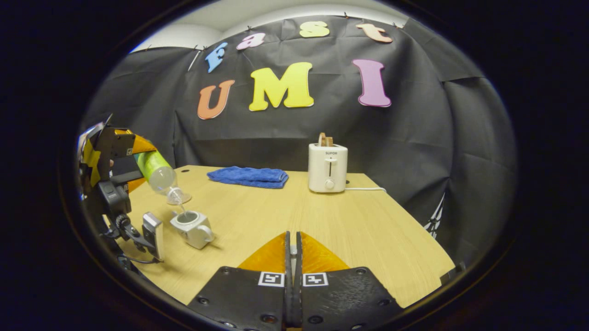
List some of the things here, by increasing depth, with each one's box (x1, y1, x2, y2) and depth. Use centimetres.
white mug: [170, 211, 214, 249], 17.5 cm
white toaster: [308, 143, 348, 193], 45.3 cm
pink letter: [352, 59, 392, 107], 50.7 cm
blue towel: [207, 166, 289, 188], 55.3 cm
yellow letter: [249, 62, 314, 111], 61.1 cm
orange letter: [197, 80, 235, 120], 77.3 cm

